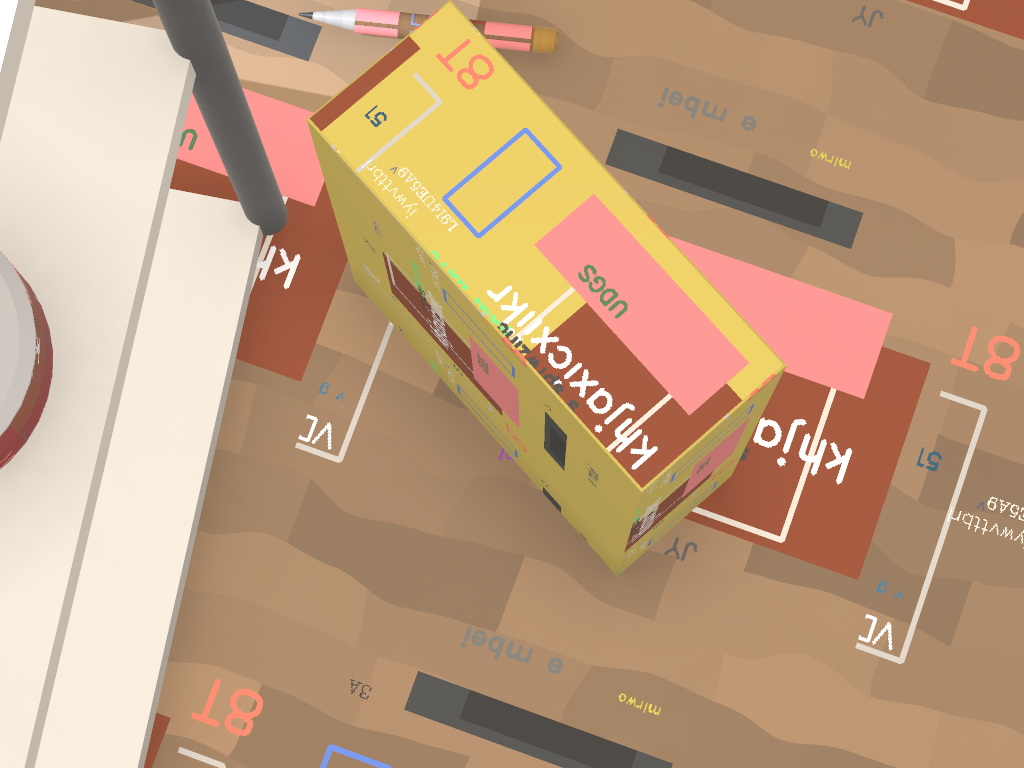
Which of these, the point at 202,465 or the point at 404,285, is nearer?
the point at 404,285

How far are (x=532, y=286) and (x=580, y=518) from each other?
0.18 m

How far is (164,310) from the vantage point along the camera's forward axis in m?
0.96

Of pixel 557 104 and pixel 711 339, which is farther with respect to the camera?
pixel 557 104

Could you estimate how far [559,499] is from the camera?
3.051 feet

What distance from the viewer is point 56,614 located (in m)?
0.74

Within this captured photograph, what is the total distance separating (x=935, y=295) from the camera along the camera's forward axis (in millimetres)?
975

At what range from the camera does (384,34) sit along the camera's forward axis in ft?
3.25

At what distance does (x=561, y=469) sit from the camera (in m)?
0.86

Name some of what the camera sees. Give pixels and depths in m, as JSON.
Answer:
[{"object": "pen", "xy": [411, 20], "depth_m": 0.988}]

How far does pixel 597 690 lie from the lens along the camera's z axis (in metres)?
0.94

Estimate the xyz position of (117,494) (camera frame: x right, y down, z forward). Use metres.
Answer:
(-0.152, 0.043, 0.947)

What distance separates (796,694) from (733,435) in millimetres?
168

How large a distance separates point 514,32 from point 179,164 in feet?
0.48

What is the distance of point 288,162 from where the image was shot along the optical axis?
98.7cm

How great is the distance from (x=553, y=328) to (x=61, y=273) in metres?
0.15

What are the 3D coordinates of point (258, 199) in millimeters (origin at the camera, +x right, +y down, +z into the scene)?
(-96, -70, 930)

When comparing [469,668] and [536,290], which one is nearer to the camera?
[536,290]
